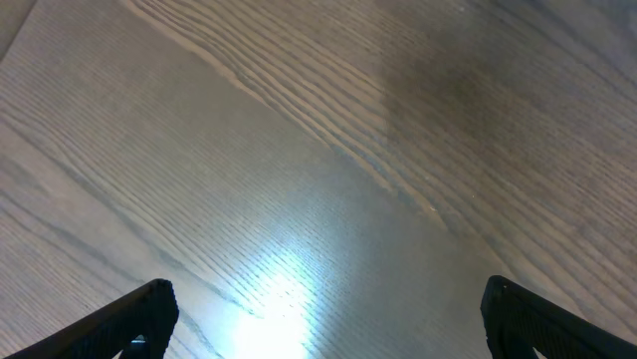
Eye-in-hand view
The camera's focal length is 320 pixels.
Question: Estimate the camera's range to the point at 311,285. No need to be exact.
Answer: approximately 329 millimeters

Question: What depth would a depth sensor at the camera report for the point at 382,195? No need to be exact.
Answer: approximately 320 millimeters

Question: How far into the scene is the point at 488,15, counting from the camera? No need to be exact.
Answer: approximately 307 millimeters

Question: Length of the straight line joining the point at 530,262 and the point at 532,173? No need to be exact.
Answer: approximately 85 millimeters

